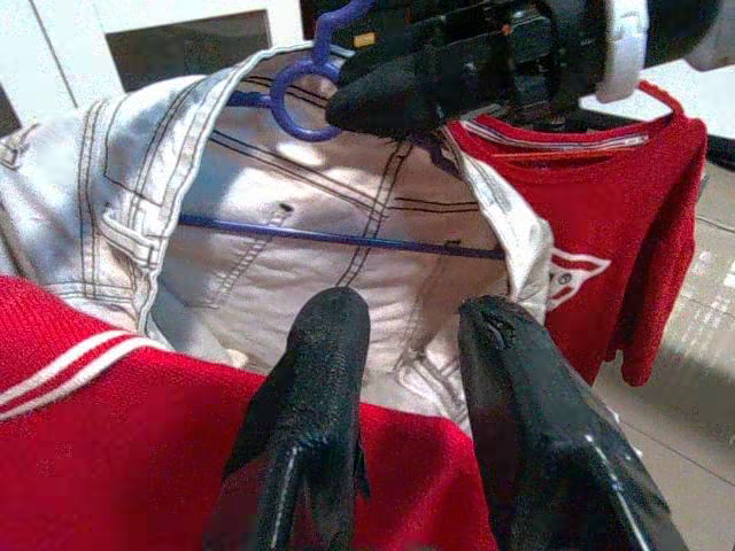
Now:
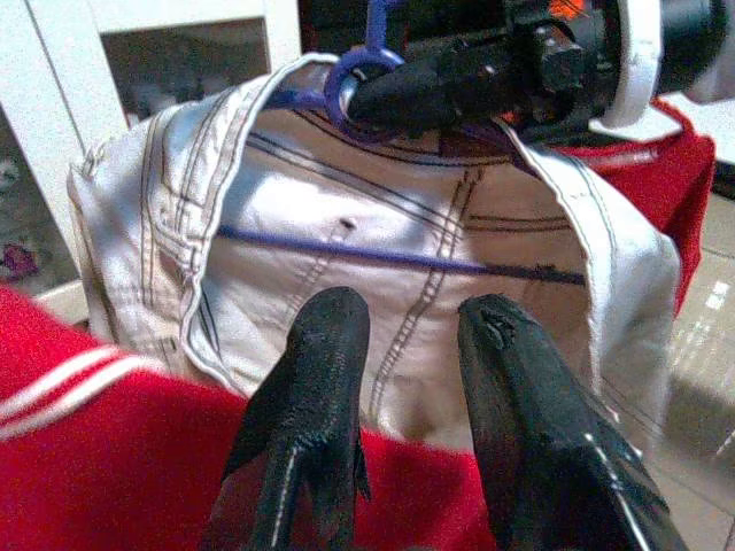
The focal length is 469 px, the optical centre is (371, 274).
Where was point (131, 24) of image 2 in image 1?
[134, 21]
